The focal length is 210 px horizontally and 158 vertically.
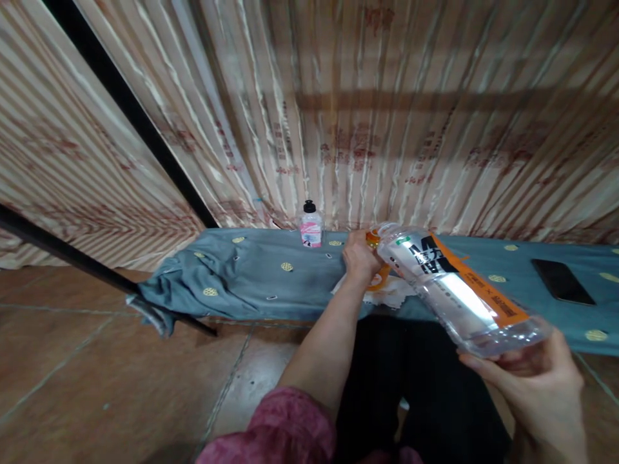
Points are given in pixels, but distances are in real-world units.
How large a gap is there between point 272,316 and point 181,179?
1.850 feet

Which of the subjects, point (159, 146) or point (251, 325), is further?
point (251, 325)

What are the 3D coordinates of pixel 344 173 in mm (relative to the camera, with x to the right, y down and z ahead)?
(163, -343, 921)

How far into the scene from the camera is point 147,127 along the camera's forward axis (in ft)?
1.787

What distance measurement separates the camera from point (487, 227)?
3.166 feet

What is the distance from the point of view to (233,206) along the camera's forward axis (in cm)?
139.5

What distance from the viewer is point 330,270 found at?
583mm

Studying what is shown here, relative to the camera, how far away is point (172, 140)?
3.546 ft

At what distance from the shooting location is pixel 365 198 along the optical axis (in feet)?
3.226

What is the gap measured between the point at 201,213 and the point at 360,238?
1.976ft

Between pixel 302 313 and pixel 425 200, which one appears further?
pixel 425 200

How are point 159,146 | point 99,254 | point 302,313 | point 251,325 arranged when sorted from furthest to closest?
point 99,254, point 251,325, point 159,146, point 302,313

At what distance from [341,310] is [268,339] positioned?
2.342ft

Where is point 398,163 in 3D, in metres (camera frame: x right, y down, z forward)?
(0.372, -0.377, 0.829)

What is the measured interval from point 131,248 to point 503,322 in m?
2.052

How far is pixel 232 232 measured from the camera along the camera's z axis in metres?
0.748

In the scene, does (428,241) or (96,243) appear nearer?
(428,241)

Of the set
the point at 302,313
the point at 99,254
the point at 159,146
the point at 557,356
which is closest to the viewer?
the point at 557,356

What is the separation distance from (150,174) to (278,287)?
4.034ft

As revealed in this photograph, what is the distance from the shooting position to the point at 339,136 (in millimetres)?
814

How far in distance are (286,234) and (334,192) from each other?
45.3 cm

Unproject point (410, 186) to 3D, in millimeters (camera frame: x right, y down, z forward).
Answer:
(455, -269, 889)

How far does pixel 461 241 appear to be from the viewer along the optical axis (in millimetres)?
642
